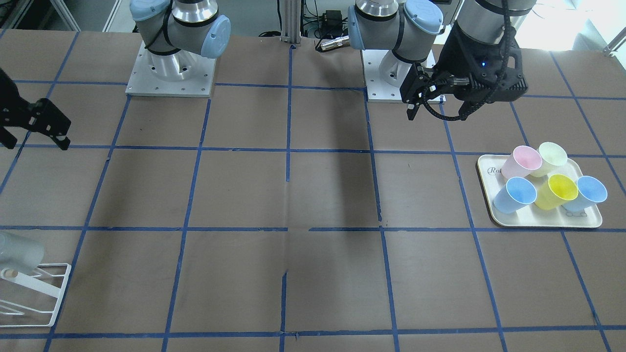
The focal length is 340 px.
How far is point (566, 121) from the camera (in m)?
1.078
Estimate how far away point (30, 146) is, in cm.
93.9
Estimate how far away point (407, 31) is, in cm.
94.0
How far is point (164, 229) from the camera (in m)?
0.837
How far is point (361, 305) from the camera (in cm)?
77.0
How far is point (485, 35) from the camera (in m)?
0.410
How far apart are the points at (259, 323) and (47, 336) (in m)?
0.441
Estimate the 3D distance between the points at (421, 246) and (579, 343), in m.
0.384
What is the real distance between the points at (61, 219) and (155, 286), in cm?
30.4
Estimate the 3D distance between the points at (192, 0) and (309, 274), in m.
0.709
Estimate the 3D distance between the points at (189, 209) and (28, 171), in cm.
44.9
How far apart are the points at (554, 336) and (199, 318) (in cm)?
78.5
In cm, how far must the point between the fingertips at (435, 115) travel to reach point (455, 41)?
16.0
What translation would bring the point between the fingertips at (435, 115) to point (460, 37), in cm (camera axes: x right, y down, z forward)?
-2.3, -7.0, -15.2
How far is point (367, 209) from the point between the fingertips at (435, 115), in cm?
36.9
